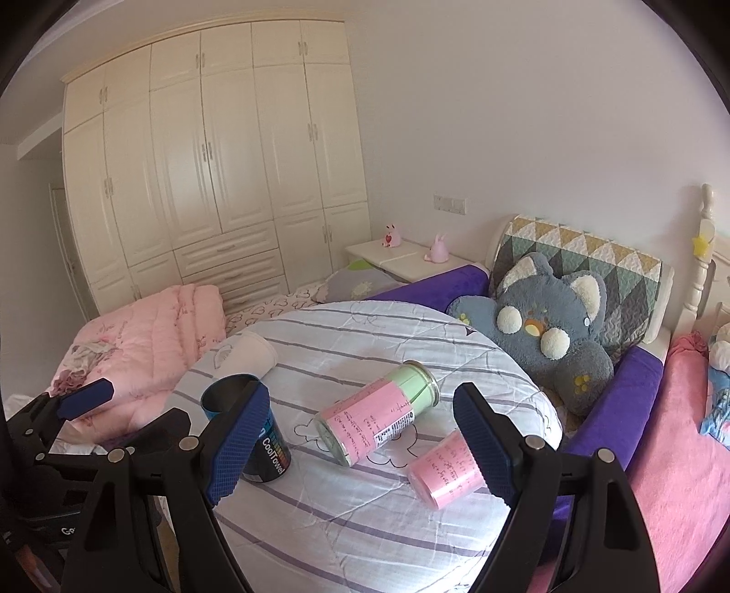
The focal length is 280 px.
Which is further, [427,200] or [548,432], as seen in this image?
[427,200]

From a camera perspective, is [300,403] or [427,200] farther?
[427,200]

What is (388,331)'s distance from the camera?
1.659ft

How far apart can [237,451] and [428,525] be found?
8.67 inches

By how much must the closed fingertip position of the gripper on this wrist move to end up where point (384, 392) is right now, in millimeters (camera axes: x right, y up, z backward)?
(25, -48, -162)

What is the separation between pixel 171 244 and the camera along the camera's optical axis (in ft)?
5.429

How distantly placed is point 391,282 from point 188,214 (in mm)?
1498

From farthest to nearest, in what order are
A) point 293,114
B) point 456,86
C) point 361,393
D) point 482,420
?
point 293,114, point 456,86, point 361,393, point 482,420

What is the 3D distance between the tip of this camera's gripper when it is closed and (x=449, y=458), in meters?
0.146

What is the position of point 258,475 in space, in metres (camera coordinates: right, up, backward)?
(-0.109, -0.174, -0.250)

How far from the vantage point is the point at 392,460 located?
0.279m

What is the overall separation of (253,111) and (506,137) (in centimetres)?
167.6

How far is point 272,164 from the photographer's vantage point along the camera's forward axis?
1.789 metres

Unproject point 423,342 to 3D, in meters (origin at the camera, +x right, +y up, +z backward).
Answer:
(0.106, -0.051, -0.465)

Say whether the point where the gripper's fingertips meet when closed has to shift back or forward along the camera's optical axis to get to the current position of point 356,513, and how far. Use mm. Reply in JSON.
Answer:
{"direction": "forward", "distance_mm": 94}

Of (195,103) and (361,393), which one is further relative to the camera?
(195,103)

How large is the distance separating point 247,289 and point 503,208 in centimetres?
182.5

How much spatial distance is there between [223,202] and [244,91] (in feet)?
2.854

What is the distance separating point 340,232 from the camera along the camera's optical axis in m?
2.249

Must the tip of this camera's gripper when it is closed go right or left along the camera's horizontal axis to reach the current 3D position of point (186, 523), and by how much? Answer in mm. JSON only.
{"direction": "left", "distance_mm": 42}

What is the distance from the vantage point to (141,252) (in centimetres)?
154.8

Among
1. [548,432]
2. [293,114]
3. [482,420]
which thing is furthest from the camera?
[293,114]

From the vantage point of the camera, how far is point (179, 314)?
45.35 inches

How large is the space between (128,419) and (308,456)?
0.850 meters

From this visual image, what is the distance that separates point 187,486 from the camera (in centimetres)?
5.4

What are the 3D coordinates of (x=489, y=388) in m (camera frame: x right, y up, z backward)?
(0.177, -0.104, -0.347)

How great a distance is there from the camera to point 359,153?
204.1 centimetres
